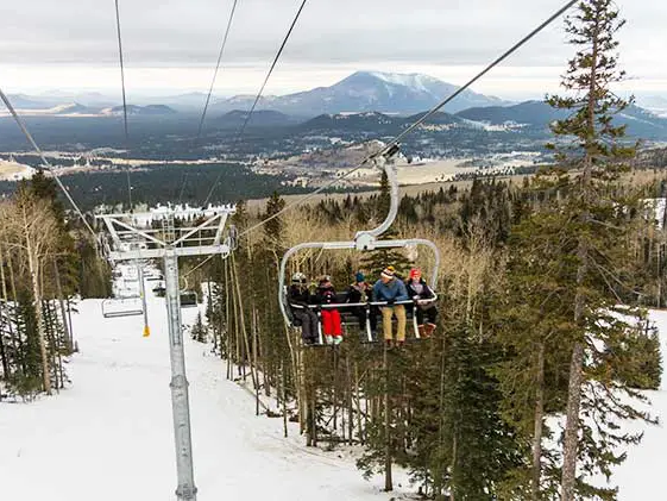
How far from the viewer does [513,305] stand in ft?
51.8

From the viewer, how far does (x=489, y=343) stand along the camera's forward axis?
65.0 feet

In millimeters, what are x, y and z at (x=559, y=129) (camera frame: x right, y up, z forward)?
(5396, 2897, 13529)

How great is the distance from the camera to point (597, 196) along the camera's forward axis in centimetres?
1333

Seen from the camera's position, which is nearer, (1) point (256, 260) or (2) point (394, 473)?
(2) point (394, 473)

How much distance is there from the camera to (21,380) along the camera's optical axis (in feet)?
102

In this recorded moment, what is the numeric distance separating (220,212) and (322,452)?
74.8ft

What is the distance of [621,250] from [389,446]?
1376cm

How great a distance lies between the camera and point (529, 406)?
16183 millimetres

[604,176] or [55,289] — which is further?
[55,289]

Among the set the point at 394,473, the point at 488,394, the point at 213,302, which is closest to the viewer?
the point at 488,394

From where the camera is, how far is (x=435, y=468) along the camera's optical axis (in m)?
20.0

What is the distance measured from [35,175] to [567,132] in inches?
1701

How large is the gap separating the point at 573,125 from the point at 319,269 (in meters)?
24.8

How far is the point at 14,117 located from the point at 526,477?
48.5ft

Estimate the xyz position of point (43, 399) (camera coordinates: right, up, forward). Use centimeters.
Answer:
(-1631, -835, 3209)

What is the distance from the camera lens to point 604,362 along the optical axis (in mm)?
13643

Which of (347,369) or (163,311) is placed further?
(163,311)

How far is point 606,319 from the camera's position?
13.2 m

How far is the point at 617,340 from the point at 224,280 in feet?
122

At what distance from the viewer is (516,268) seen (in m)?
17.4

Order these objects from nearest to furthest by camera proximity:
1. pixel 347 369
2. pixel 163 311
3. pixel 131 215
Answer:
1. pixel 131 215
2. pixel 347 369
3. pixel 163 311

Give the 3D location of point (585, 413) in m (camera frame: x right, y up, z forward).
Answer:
(6.41, -4.15, 14.40)
